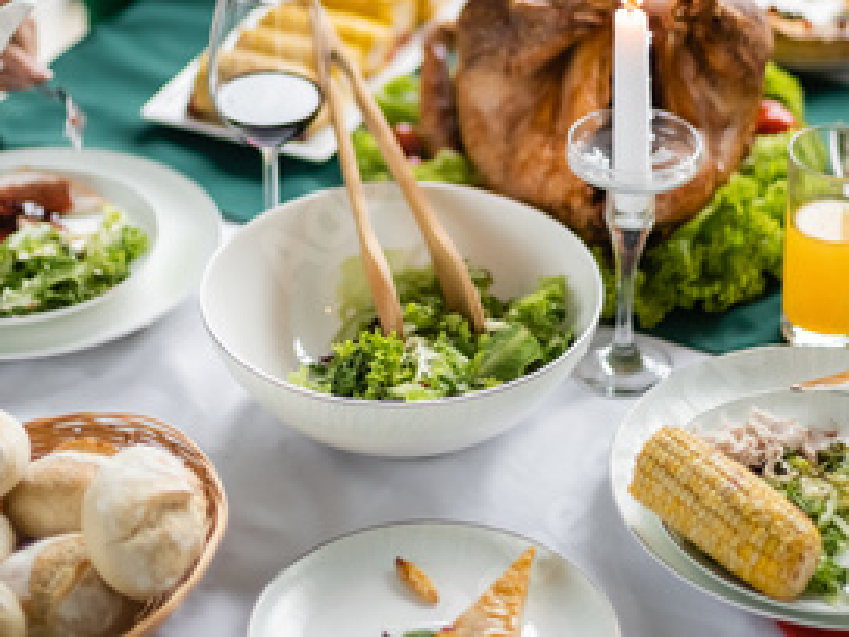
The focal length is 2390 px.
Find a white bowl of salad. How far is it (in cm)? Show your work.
Position in the image: (438, 357)
Edges: (207, 323), (597, 316)
Apparent span = √((597 − 207)² + (323 − 316)²) = 390 px
Actual span ≈ 26.2 cm
Depth = focal length × actual span ÷ apparent span = 2390 × 26.2 ÷ 390 = 160.6 cm
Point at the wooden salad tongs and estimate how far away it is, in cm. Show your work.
Position in the image: (404, 182)
Edges: (313, 10), (476, 332)
Apparent span = √((476 − 313)² + (332 − 10)²) = 361 px
Actual span ≈ 24.3 cm
Depth = focal length × actual span ÷ apparent span = 2390 × 24.3 ÷ 361 = 160.9 cm
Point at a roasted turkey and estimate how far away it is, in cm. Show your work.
Position in the image: (569, 73)
Edges: (422, 107), (769, 35)
Apparent span = √((769 − 422)² + (107 − 35)²) = 354 px
Actual span ≈ 25.4 cm
Depth = focal length × actual span ÷ apparent span = 2390 × 25.4 ÷ 354 = 171.5 cm
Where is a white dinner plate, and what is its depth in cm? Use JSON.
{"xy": [54, 332], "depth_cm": 162.6}
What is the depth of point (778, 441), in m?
1.510
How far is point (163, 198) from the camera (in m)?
1.759
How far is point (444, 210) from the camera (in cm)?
168.1
